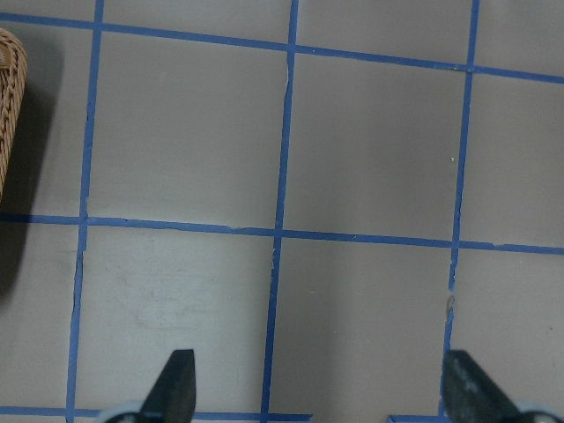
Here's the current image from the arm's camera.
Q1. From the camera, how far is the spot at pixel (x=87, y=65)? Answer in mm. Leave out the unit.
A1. 495

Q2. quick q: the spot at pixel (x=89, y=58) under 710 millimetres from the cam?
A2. yes

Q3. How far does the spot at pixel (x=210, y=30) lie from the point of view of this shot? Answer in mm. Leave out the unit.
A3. 510

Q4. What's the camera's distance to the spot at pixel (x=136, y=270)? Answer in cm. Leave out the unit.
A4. 50.4

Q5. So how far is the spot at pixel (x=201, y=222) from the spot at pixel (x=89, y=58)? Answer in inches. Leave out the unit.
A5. 9.4

